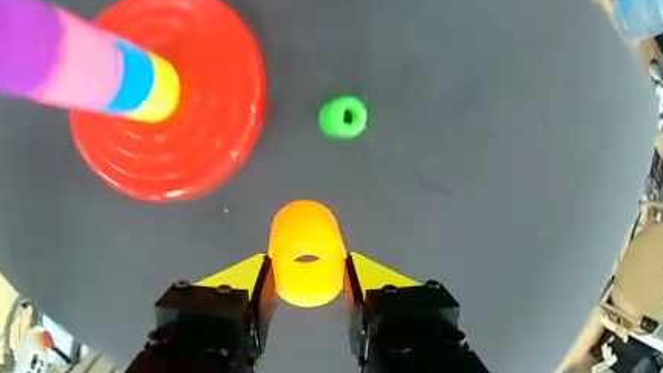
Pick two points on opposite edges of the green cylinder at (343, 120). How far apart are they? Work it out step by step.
True size ≈ 2.7 cm
Edges: (343, 96), (343, 138)
Apparent size = 138 − 96 = 42 px
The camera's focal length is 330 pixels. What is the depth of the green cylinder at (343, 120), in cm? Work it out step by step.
Distance from the camera = focal length × true size ÷ apparent size = 330 × 2.7 ÷ 42 = 21.2 cm
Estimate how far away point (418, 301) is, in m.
0.078
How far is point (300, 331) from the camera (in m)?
0.267
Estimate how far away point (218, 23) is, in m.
0.224
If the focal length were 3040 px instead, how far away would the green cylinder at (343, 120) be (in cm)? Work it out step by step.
Distance from the camera = focal length × true size ÷ apparent size = 3040 × 2.7 ÷ 42 = 195.4 cm
